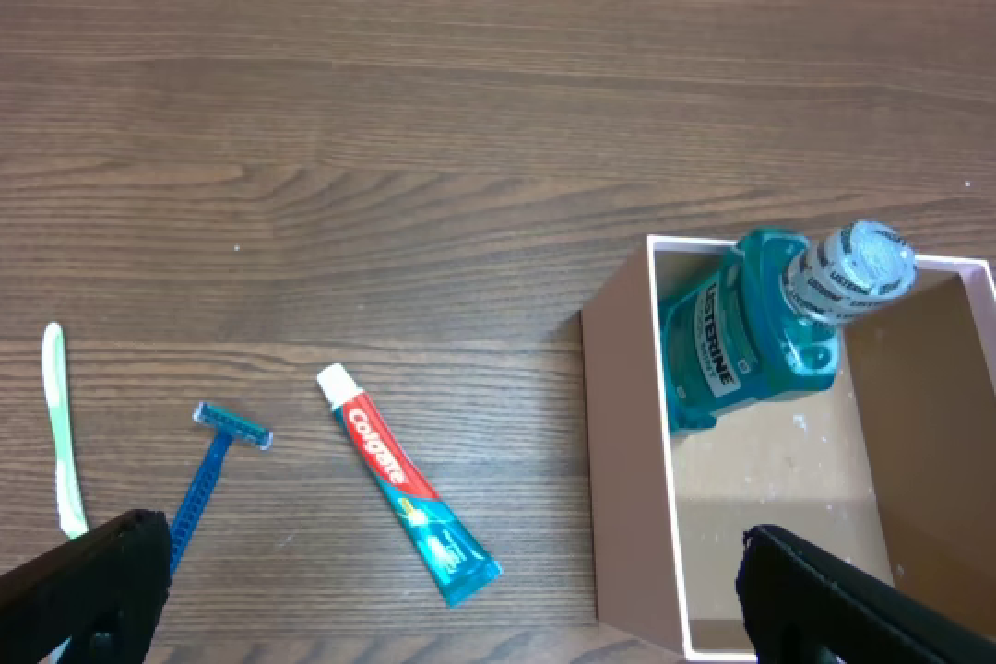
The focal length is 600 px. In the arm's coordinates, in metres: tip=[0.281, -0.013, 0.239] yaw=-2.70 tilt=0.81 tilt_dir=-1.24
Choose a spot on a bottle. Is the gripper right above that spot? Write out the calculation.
Bottle: at (751, 325)
Where the gripper would land: (394, 546)
Error right in the picture ≈ 0.143 m
Error up in the picture ≈ 0.090 m
Picture right, in the arm's axes = (cos(yaw), sin(yaw)) = (cos(-2.70), sin(-2.70)) = (-0.904, -0.427)
Picture up, in the arm's axes = (-sin(yaw), cos(yaw)) = (0.427, -0.904)
Move = error right × picture right + error up × picture up = 0.143 × (-0.904, -0.427) + 0.090 × (0.427, -0.904) = (-0.091, -0.142) m
Goal = tip + move = (0.281, -0.013) + (-0.091, -0.142) = (0.190, -0.155) m
Distance to move = √((-0.091)² + (-0.142)²) = 0.169 m
Lined up (within 0.02 m)? 0.169 ≥ 0.02, so no
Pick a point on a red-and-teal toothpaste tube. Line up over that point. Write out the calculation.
Red-and-teal toothpaste tube: at (463, 569)
Where the gripper would land: (394, 546)
Error right in the picture ≈ 0.037 m
Error up in the picture ≈ -0.011 m
Picture right, in the arm's axes = (cos(yaw), sin(yaw)) = (cos(-2.70), sin(-2.70)) = (-0.904, -0.427)
Picture up, in the arm's axes = (-sin(yaw), cos(yaw)) = (0.427, -0.904)
Move = error right × picture right + error up × picture up = 0.037 × (-0.904, -0.427) + (-0.011) × (0.427, -0.904) = (-0.038, -0.006) m
Goal = tip + move = (0.281, -0.013) + (-0.038, -0.006) = (0.243, -0.019) m
Distance to move = √((-0.038)² + (-0.006)²) = 0.038 m
Lined up before moving (within 0.02 m)? 0.038 ≥ 0.02, so no
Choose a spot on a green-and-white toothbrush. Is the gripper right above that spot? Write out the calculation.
Green-and-white toothbrush: at (71, 509)
Where the gripper would land: (394, 546)
Error right in the picture ≈ -0.168 m
Error up in the picture ≈ 0.015 m
Picture right, in the arm's axes = (cos(yaw), sin(yaw)) = (cos(-2.70), sin(-2.70)) = (-0.904, -0.427)
Picture up, in the arm's axes = (-sin(yaw), cos(yaw)) = (0.427, -0.904)
Move = error right × picture right + error up × picture up = -0.168 × (-0.904, -0.427) + 0.015 × (0.427, -0.904) = (0.158, 0.058) m
Goal = tip + move = (0.281, -0.013) + (0.158, 0.058) = (0.439, 0.045) m
Distance to move = √(0.158² + 0.058²) = 0.168 m
Lined up (within 0.02 m)? 0.168 ≥ 0.02, so no
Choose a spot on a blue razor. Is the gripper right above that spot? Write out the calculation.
Blue razor: at (235, 426)
Where the gripper would land: (394, 546)
Error right in the picture ≈ -0.088 m
Error up in the picture ≈ 0.059 m
Picture right, in the arm's axes = (cos(yaw), sin(yaw)) = (cos(-2.70), sin(-2.70)) = (-0.904, -0.427)
Picture up, in the arm's axes = (-sin(yaw), cos(yaw)) = (0.427, -0.904)
Move = error right × picture right + error up × picture up = -0.088 × (-0.904, -0.427) + 0.059 × (0.427, -0.904) = (0.105, -0.016) m
Goal = tip + move = (0.281, -0.013) + (0.105, -0.016) = (0.386, -0.029) m
Distance to move = √(0.105² + (-0.016)²) = 0.106 m
Lined up (within 0.02 m)? 0.106 ≥ 0.02, so no
